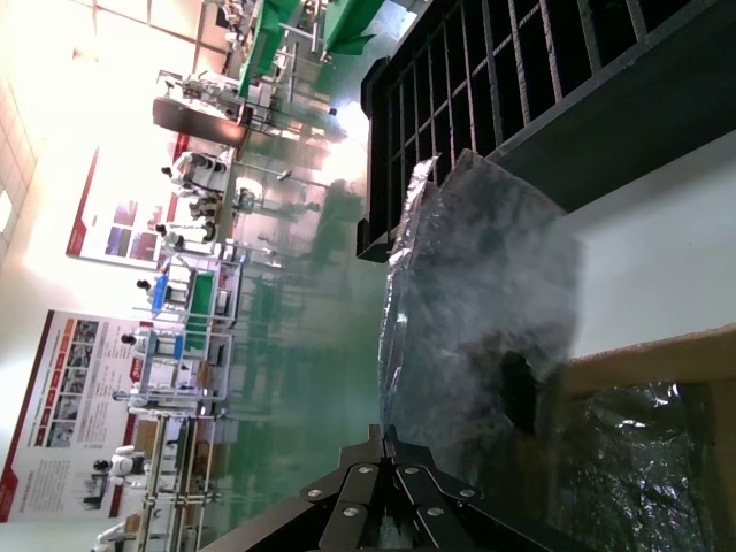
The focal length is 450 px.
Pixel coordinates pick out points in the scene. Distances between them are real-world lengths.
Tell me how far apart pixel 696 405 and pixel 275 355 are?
4.35 m

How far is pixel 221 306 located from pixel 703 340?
6.66 m

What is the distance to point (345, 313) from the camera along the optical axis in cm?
313.2

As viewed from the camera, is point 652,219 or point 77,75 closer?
point 652,219

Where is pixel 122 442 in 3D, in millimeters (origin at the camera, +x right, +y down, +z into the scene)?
(-3435, 2383, 6331)

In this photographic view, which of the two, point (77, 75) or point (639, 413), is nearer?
point (639, 413)

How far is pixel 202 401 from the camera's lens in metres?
6.17

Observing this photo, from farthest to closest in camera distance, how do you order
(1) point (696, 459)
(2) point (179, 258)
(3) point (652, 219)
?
(2) point (179, 258), (3) point (652, 219), (1) point (696, 459)

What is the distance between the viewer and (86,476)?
6.12 m

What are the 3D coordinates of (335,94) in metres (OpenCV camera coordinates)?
(-0.279, -1.675, 4.212)

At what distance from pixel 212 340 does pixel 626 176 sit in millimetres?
6467

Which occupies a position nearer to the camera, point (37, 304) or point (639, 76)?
point (639, 76)

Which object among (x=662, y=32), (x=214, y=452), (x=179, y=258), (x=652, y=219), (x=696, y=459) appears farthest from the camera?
(x=179, y=258)

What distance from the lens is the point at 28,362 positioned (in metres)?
6.08

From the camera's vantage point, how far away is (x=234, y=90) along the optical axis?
615.0 cm

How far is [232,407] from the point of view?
5773mm

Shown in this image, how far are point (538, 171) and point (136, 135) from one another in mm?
7969

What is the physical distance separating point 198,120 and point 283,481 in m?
5.28

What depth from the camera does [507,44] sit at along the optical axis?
508 mm

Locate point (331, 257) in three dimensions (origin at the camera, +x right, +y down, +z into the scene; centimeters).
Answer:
(-26.2, -13.3, 357.8)

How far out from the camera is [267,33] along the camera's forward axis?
16.195 feet

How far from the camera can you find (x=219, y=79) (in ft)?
20.45

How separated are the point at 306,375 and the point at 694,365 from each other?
3458mm
